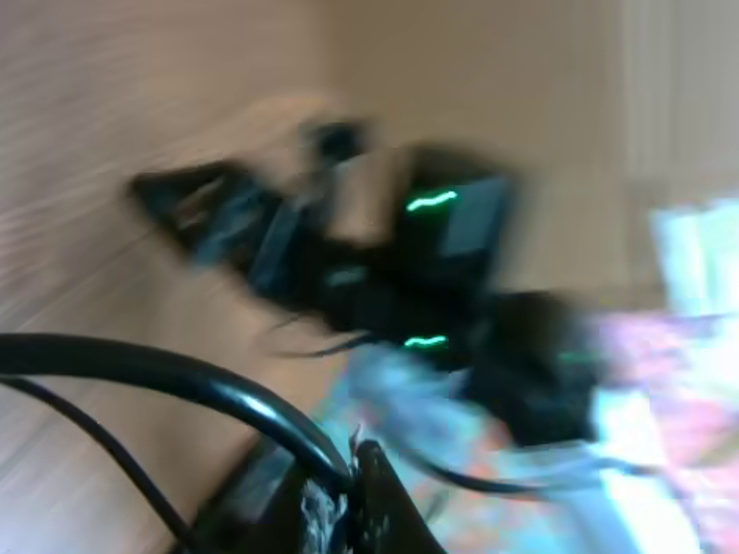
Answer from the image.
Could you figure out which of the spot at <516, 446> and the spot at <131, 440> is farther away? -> spot at <131, 440>
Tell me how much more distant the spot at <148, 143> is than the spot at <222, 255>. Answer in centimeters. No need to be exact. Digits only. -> 23
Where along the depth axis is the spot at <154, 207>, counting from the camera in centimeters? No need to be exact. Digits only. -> 29
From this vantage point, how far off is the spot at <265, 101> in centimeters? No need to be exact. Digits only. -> 70
